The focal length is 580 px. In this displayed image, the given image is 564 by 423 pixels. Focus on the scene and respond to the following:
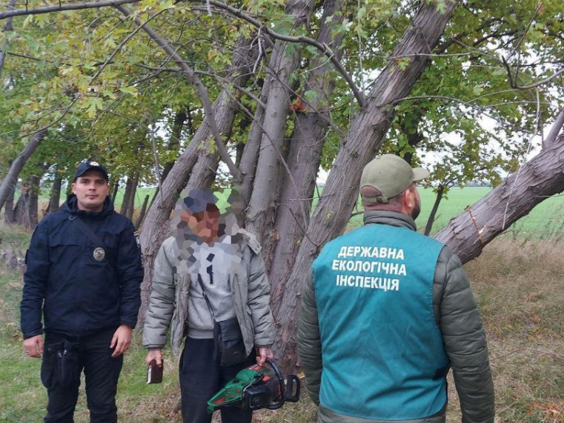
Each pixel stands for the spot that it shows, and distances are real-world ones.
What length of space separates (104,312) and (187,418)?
83 centimetres

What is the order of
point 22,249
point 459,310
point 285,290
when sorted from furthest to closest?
point 22,249 > point 285,290 > point 459,310

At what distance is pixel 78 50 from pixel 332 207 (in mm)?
2286

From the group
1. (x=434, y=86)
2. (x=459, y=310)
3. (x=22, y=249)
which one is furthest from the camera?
(x=22, y=249)

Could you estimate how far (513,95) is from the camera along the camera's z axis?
6.40 meters

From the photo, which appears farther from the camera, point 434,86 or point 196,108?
point 196,108

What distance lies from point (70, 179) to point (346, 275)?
62.2 feet

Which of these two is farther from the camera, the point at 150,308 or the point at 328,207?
the point at 328,207

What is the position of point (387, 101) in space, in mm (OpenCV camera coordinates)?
(861, -896, 4603)

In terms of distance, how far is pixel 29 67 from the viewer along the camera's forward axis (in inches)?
420

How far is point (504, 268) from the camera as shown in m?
9.68

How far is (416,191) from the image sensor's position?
8.12ft

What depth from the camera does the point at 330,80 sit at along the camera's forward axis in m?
5.26

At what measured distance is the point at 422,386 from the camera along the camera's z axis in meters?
2.29

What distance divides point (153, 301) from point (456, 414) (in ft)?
8.03

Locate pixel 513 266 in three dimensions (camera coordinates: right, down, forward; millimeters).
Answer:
(3960, 942, 9626)

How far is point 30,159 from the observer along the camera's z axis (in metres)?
18.3

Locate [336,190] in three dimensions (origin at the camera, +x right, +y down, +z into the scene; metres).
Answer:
(0.46, -0.18, 4.80)

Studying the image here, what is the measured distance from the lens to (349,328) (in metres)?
2.37

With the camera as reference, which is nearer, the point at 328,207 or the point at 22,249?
the point at 328,207

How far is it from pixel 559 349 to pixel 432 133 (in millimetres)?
6031

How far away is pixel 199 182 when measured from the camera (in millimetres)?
7513

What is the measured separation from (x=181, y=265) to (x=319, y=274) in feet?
4.45
